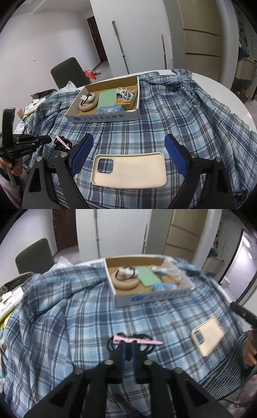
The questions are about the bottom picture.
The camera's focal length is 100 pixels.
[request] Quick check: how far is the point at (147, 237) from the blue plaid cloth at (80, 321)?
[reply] They're about 148 centimeters apart.
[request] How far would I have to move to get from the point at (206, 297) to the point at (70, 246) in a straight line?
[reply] They're about 411 centimeters apart.
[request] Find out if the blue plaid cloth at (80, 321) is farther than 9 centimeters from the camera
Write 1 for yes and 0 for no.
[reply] 1
